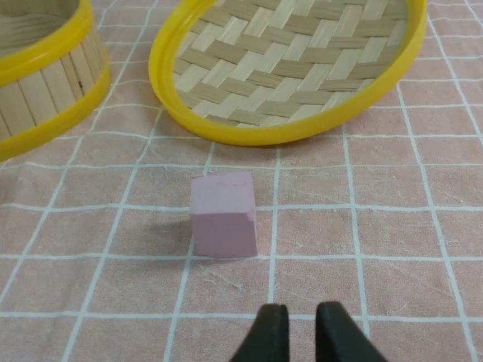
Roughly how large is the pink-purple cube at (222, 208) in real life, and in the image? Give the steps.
True span ~ 4.8 cm
Edges: (221, 174), (224, 257)
Span in pixels = sqrt((224 - 221)**2 + (257 - 174)**2) = 83 px
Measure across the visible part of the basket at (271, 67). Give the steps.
True span ~ 20.7 cm
Edges: (149, 72), (405, 72)
Span in pixels = 405 - 149 = 256 px
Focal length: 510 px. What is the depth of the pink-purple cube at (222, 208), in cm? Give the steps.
Distance from the camera = focal length * true span / span in pixels = 510 * 4.8 / 83 = 29.5 cm
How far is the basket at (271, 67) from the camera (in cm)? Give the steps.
Distance from the camera = focal length * true span / span in pixels = 510 * 20.7 / 256 = 41.2 cm
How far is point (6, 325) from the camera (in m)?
0.265
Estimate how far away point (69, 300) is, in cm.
27.4
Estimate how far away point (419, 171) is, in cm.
34.2
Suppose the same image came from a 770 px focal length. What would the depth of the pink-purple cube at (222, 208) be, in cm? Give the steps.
Distance from the camera = focal length * true span / span in pixels = 770 * 4.8 / 83 = 44.5 cm
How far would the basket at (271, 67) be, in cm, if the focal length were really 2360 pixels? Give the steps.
Distance from the camera = focal length * true span / span in pixels = 2360 * 20.7 / 256 = 190.8 cm
